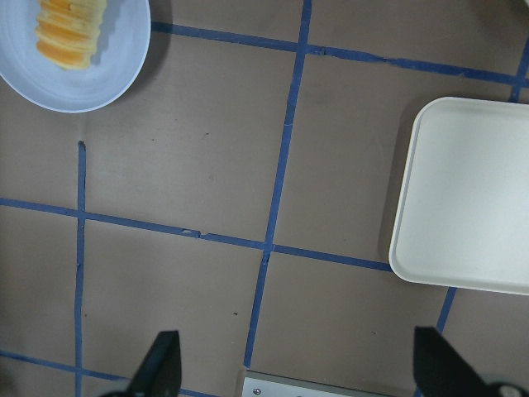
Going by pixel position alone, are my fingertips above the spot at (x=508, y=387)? yes
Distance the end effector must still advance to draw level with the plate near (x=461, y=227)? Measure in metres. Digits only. 0.299
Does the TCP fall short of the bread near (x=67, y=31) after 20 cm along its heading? yes
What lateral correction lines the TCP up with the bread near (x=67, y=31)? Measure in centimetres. left 21.7
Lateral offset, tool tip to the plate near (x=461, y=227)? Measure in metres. right 0.220
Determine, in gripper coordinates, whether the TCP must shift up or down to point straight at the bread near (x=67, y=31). up
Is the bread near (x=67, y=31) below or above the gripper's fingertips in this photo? above
